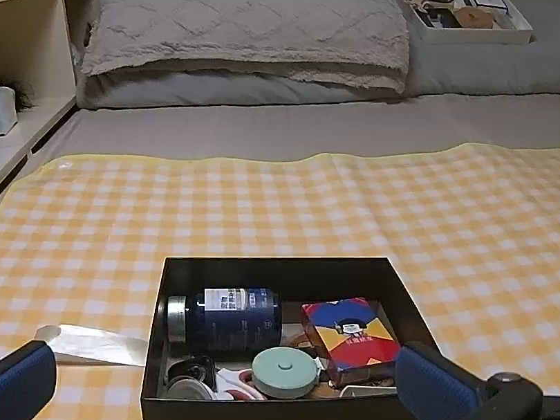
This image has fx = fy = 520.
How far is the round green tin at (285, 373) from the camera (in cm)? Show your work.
True span: about 5.2 cm
Opposite edges: (252, 373), (319, 373)
Span in pixels = 319 - 252 = 67 px
Depth = focal length * true span / span in pixels = 520 * 5.2 / 67 = 40.4 cm
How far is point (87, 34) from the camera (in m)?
1.208
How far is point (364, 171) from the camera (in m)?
0.787
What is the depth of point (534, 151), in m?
0.824
